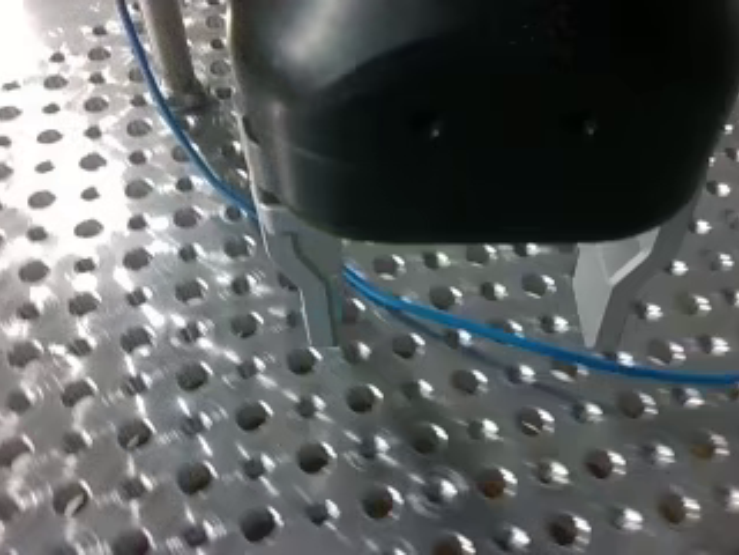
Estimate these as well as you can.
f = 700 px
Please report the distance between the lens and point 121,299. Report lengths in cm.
20.1 centimetres.

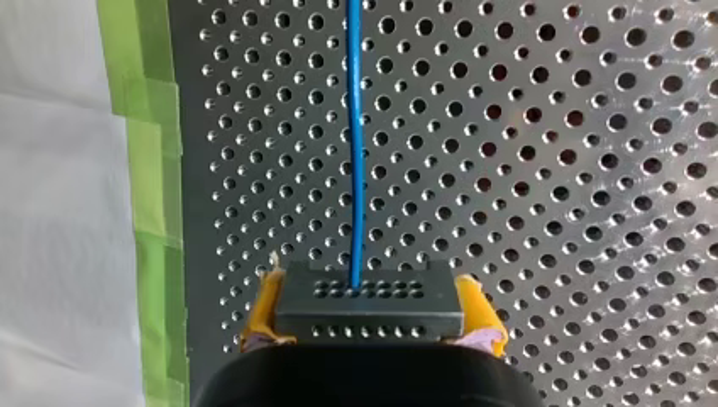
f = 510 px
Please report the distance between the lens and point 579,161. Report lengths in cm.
26.8 centimetres.

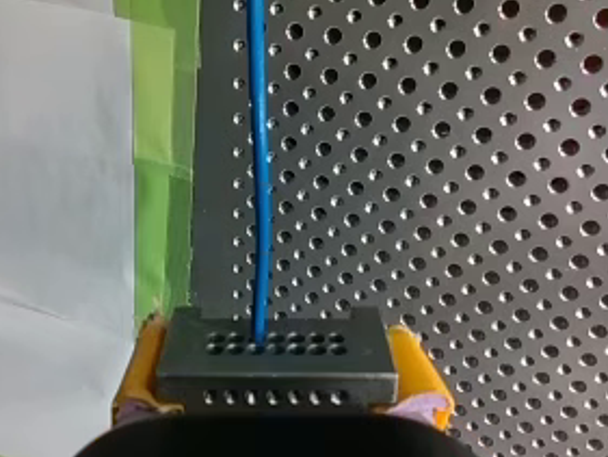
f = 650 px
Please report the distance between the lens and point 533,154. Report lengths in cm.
33.2 centimetres.

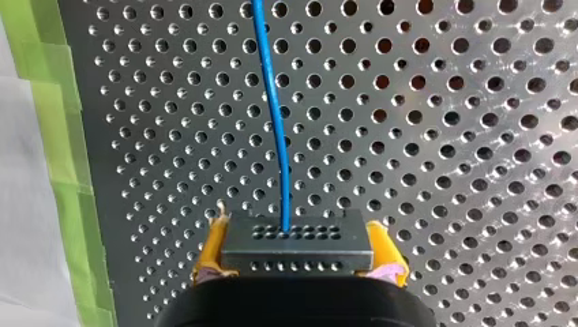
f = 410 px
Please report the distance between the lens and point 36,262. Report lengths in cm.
39.0 centimetres.

